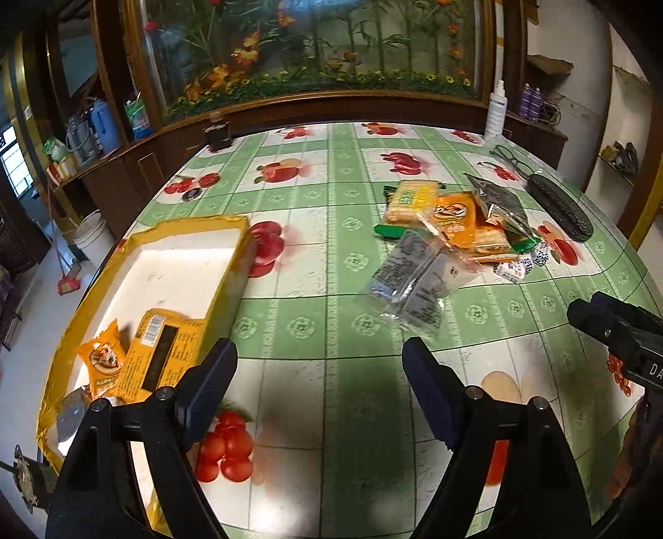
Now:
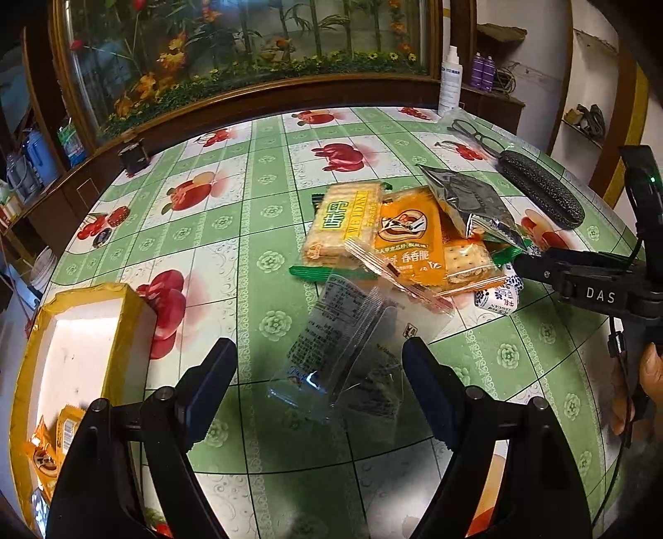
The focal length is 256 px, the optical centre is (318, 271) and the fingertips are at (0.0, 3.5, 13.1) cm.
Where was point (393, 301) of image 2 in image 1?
[444, 251]
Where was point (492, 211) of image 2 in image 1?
[511, 208]
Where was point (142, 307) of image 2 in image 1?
[250, 239]
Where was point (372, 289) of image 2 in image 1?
[432, 242]
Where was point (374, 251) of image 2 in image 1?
[432, 222]
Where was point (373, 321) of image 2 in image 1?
[432, 259]
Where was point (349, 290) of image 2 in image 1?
[418, 239]
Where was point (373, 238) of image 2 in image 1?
[431, 216]
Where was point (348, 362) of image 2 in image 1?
[415, 280]
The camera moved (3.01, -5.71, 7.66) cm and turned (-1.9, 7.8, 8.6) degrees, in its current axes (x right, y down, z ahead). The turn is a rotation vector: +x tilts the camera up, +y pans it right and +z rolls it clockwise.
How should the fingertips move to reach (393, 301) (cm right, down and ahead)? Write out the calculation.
Same point in image 1: (444, 251)
Lens distortion: too large to triangulate
Estimated depth: about 13.7 cm
Right of the camera: about 4.2 cm
Down from the camera: about 1.6 cm
Offset = (right, down, depth) - fingertips = (4.2, 1.6, 13.7) - (0.0, 3.5, 13.1) = (4.2, -1.9, 0.6) cm
Would the fingertips close on that exact spot? maybe
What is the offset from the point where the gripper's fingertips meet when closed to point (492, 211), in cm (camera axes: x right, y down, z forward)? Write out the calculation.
Same point in image 1: (511, 208)
Lens distortion: too large to triangulate
Estimated depth: about 14.8 cm
Right of the camera: about 12.4 cm
Down from the camera: about -4.3 cm
Offset = (right, down, depth) - fingertips = (12.4, -4.3, 14.8) - (0.0, 3.5, 13.1) = (12.4, -7.8, 1.7) cm
Would the fingertips close on that exact spot? no
